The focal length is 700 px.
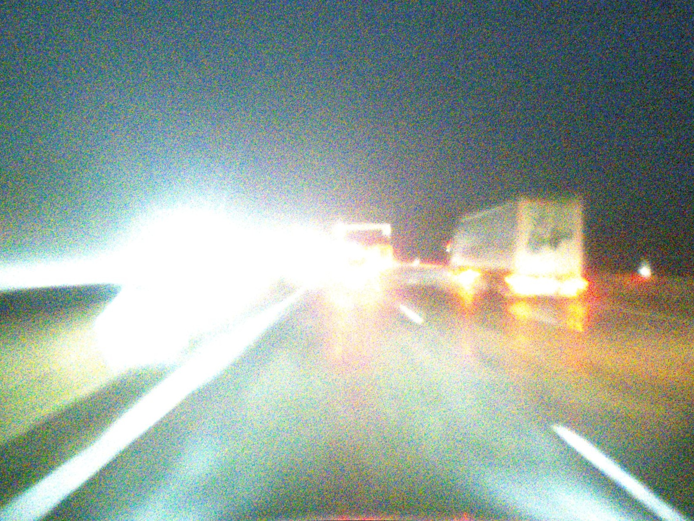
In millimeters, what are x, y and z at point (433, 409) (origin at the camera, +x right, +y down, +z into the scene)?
(918, 1491, 7376)

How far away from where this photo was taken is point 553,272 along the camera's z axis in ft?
86.7

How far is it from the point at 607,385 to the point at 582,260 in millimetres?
18619

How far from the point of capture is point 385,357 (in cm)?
1093

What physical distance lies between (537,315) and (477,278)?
422 inches

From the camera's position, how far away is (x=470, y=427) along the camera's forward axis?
6.68 metres

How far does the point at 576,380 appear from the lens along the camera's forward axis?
9148 millimetres

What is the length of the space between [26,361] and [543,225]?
22.3m

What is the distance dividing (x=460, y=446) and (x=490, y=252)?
2127cm

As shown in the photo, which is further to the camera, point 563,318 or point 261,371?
point 563,318

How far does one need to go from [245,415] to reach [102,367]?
2265 mm

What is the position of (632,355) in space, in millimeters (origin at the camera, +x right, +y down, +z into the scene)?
(4856, 1541, 11863)

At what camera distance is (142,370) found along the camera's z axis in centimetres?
941

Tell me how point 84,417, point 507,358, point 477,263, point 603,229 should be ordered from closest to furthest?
point 84,417
point 507,358
point 603,229
point 477,263

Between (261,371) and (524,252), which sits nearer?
(261,371)

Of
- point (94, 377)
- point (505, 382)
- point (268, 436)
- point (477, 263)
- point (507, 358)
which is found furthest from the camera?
point (477, 263)

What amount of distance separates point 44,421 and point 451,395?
426cm

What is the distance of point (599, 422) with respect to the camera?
270 inches

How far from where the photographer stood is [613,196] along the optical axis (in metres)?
26.2

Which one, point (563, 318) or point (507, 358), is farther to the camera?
point (563, 318)

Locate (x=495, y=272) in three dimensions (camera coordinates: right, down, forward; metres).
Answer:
(5.67, 0.43, 26.74)

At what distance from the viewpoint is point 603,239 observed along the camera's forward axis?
26.3m

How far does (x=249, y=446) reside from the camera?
5880 millimetres
